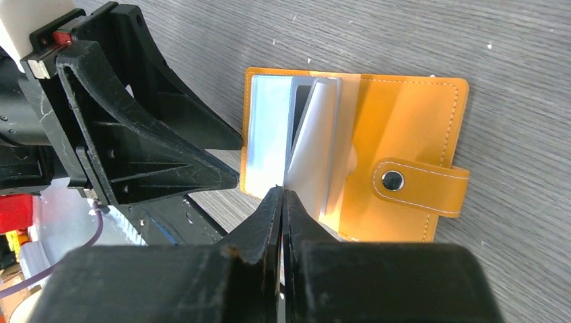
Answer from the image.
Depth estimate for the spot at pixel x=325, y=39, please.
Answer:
Somewhere near 19.2 centimeters.
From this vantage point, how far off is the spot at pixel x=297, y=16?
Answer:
It's 20.2 centimeters away.
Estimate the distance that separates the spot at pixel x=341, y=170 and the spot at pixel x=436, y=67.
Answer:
It's about 7.6 centimeters.
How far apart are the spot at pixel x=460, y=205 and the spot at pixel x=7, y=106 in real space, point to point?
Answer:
Roughly 24.2 centimeters.
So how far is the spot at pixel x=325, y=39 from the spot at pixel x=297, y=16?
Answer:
~2.9 centimeters
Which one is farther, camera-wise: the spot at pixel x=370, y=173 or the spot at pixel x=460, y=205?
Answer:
The spot at pixel x=370, y=173 is further.
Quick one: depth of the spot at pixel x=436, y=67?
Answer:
Somewhere near 15.7 centimeters.
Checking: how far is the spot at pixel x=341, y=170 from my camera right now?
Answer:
Its depth is about 17.3 centimeters.
